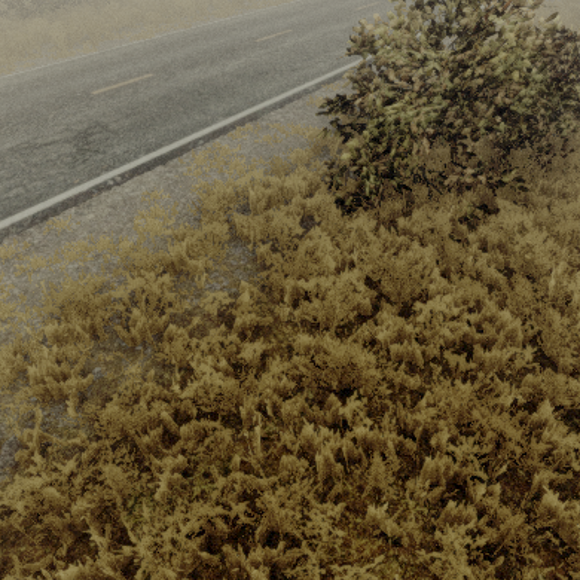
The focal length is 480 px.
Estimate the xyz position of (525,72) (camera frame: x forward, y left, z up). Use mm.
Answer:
(6373, -3377, 3120)

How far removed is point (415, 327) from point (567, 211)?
3.43 meters

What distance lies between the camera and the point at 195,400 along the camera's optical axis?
5141 mm

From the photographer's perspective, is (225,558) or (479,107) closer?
(225,558)

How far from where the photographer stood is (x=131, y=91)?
11.3 m

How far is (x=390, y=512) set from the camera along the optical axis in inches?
170

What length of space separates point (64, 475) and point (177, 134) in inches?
278

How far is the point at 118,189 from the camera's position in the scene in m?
8.25

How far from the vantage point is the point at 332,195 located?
298 inches

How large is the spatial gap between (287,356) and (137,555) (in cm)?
247

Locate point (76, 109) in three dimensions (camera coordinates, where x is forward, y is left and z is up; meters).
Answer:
(10.50, 4.73, 4.06)

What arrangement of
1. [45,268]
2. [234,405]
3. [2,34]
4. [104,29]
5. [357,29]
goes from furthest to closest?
[104,29]
[2,34]
[45,268]
[357,29]
[234,405]

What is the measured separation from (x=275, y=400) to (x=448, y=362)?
6.40 ft

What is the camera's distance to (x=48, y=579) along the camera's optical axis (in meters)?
4.01

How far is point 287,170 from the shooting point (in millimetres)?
8348

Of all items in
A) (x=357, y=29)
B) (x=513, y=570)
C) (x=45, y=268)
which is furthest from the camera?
(x=45, y=268)

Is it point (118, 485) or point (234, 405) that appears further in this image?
point (234, 405)

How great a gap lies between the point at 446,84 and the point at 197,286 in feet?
14.1

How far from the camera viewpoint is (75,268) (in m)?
6.73

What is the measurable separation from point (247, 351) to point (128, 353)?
140 cm

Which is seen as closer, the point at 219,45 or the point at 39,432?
the point at 39,432

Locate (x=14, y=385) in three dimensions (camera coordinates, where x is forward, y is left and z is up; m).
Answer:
(5.30, 2.90, -0.98)

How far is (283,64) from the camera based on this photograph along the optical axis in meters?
12.7
